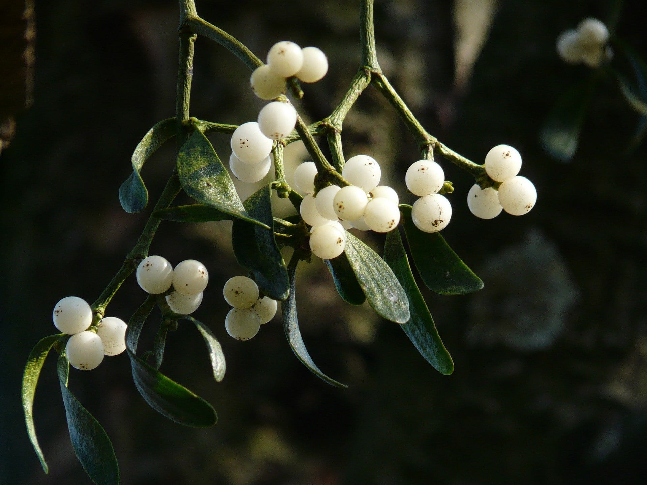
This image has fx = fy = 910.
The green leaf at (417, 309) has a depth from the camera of 209 mm.
